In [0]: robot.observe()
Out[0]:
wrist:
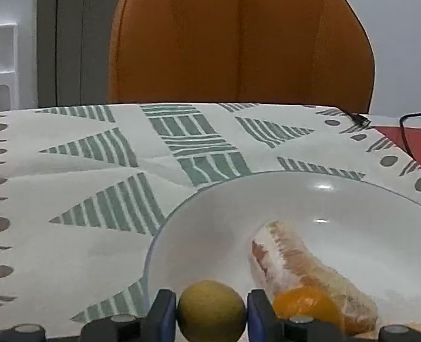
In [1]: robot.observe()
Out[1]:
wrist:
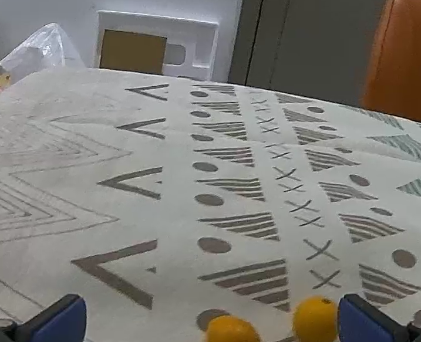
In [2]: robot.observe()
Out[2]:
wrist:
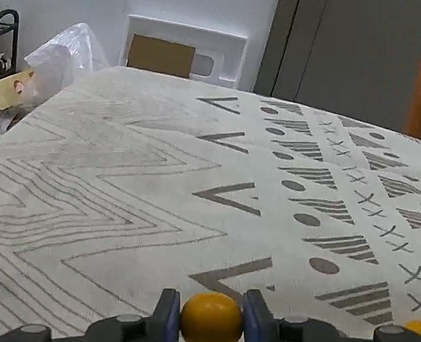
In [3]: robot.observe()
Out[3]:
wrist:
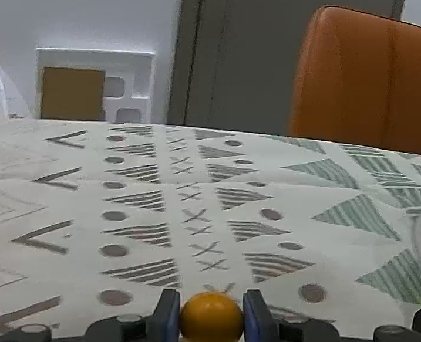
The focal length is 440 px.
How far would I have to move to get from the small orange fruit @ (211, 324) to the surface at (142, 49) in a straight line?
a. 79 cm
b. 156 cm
b
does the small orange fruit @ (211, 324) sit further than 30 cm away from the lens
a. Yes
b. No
b
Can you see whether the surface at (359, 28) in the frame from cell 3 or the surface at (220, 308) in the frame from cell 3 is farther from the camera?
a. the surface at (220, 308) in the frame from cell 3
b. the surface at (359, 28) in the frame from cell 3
b
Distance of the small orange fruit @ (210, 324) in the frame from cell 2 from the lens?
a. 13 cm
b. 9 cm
a
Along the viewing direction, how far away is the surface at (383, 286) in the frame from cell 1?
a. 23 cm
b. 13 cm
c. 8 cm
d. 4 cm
a
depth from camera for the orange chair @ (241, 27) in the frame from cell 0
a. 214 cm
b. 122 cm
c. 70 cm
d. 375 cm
c
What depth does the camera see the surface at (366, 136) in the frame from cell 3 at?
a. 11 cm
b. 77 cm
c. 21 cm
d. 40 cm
b
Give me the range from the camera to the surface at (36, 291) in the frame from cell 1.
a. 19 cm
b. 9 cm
a
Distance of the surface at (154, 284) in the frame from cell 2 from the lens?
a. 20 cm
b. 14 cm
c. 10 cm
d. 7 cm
a
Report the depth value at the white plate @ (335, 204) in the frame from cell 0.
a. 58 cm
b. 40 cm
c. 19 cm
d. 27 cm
d
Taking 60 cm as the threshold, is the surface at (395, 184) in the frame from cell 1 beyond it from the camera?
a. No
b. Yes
a
